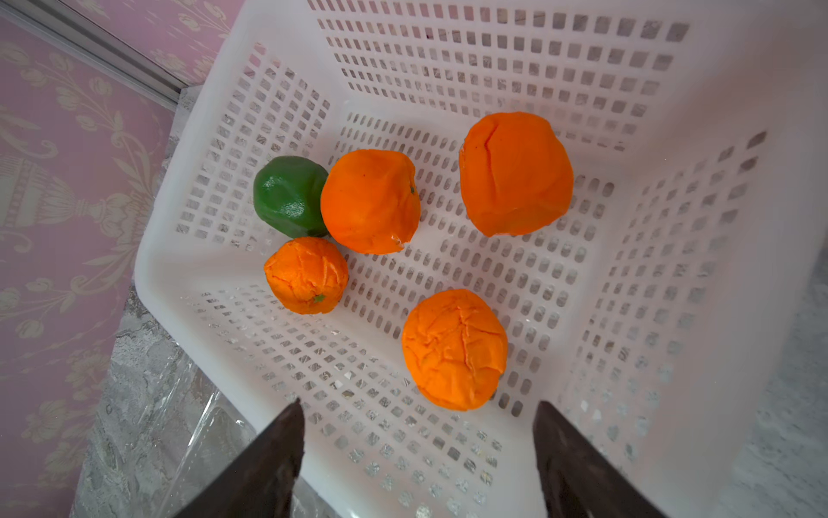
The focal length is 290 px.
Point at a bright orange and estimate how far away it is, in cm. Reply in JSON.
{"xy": [515, 169], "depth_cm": 17.3}
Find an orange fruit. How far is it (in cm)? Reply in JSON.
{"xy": [369, 193], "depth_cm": 20.2}
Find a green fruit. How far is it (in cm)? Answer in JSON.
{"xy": [289, 182], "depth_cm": 23.1}
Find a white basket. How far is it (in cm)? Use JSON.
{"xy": [642, 299], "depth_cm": 15.1}
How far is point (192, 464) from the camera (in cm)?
31.9
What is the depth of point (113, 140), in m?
0.438
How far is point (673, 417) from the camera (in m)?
0.108
